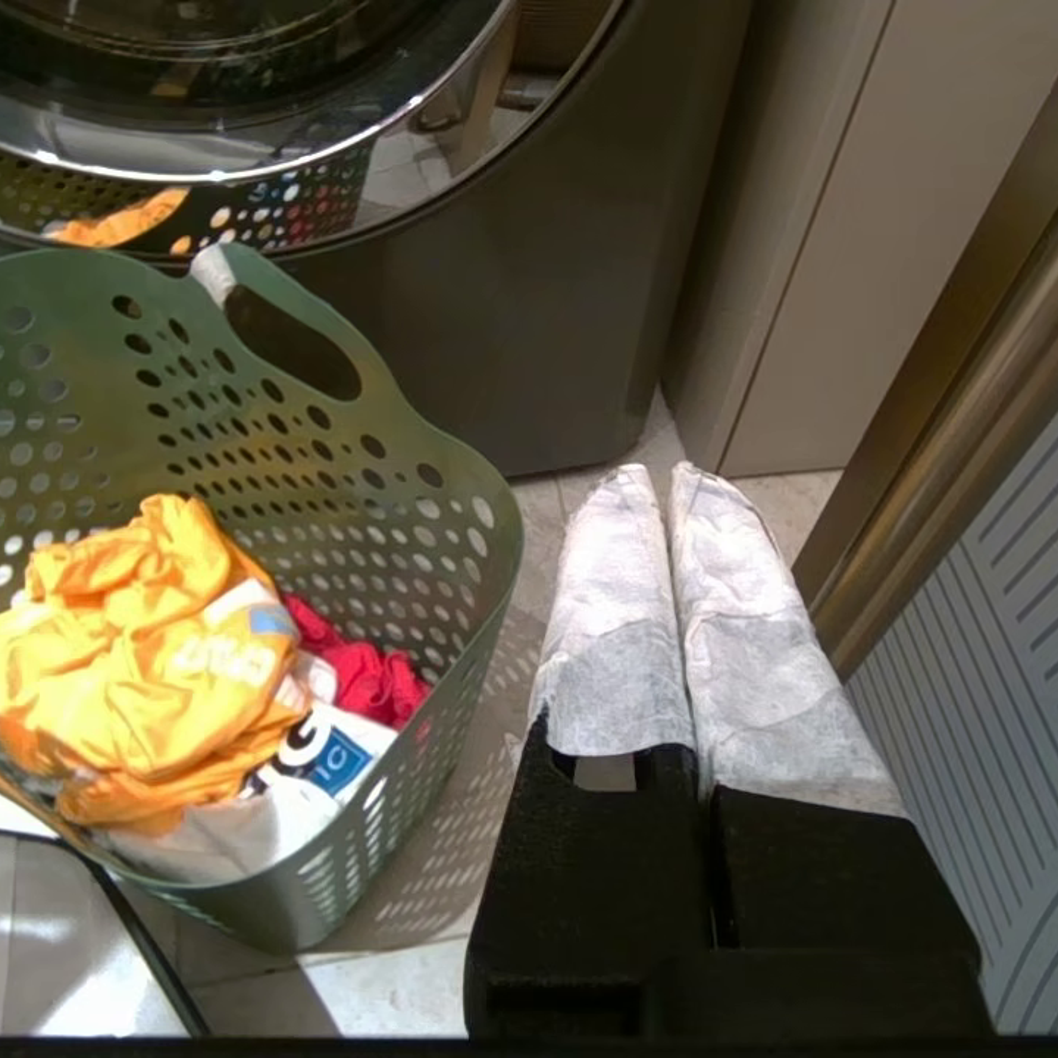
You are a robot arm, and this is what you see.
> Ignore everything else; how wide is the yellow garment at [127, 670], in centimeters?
19.9
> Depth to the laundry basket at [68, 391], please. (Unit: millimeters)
646
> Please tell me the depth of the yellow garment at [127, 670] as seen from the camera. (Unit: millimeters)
636
